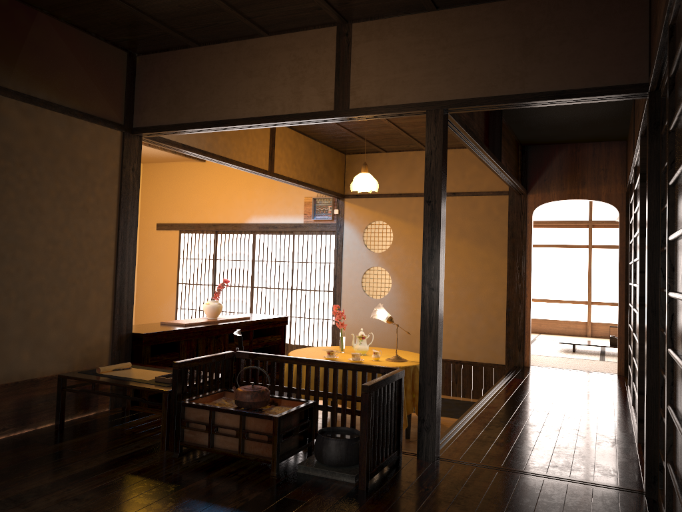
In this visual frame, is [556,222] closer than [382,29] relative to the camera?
No

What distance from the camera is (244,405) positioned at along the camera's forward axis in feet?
10.5

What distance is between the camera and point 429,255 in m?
3.40

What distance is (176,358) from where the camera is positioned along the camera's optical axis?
15.5ft

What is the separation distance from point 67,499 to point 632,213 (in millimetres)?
5110

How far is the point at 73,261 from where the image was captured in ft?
12.9

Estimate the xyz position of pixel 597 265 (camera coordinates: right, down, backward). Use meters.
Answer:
(6.21, 0.65, -14.31)

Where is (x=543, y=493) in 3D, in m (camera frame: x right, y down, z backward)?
(0.99, 1.24, -2.88)

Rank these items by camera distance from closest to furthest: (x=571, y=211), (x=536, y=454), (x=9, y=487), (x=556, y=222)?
(x=9, y=487) < (x=536, y=454) < (x=556, y=222) < (x=571, y=211)

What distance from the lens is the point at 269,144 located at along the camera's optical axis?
6170 millimetres

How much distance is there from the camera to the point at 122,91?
14.2 feet

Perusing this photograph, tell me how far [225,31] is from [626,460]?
3.64m

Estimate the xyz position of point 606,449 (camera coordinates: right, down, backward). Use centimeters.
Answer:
(165, 130, -366)

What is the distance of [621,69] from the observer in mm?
3045

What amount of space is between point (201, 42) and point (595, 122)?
388cm

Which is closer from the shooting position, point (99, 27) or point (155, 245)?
point (99, 27)

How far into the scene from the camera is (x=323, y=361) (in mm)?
3579

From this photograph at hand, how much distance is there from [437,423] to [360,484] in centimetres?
70

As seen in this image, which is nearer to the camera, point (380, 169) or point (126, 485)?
point (126, 485)

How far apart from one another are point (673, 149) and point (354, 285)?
588cm

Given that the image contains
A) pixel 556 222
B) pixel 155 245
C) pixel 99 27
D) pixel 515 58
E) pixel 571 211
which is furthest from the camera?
pixel 571 211

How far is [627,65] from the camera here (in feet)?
9.95

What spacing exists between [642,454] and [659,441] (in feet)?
2.85
